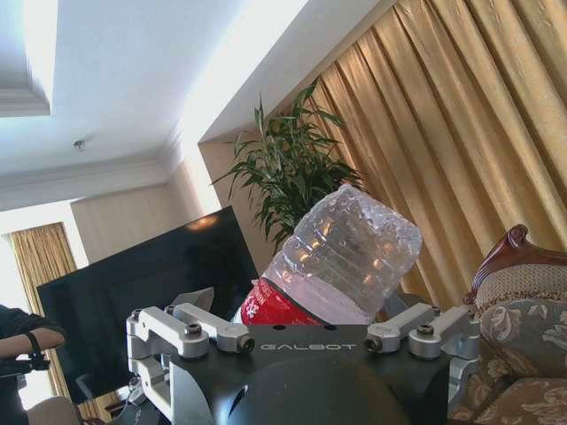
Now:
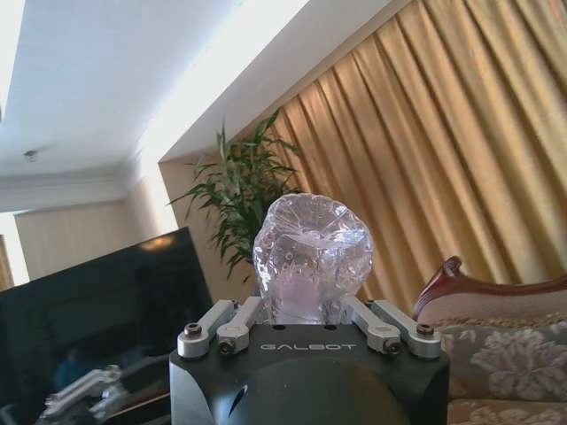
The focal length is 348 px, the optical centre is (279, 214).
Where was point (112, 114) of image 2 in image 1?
[150, 98]
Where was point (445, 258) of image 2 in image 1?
[506, 226]
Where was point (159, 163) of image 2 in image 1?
[199, 144]
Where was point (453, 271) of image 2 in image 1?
[517, 241]
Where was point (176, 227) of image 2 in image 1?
[220, 207]
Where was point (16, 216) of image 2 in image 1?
[71, 204]
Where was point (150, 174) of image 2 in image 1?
[190, 156]
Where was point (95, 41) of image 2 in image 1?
[127, 24]
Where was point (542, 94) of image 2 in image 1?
out of view
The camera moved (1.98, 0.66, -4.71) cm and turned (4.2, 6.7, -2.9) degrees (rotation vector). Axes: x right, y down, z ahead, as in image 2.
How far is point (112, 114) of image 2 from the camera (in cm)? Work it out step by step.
Same point in image 1: (150, 98)
Lens distortion: small
Without the rotation = (150, 98) rotated by (-4.2, -6.7, 2.9) degrees = (111, 113)
Disparity in x = 111 - 112 = -1 px, too small to triangulate
Depth by eye ≈ 243.4 cm
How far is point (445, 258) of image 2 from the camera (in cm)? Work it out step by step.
Same point in image 1: (506, 226)
Lens distortion: small
Without the rotation = (506, 226) rotated by (-4.2, -6.7, 2.9) degrees = (452, 260)
Disparity in x = 452 - 445 = 7 px, too small to triangulate
Depth by eye ≈ 215.8 cm
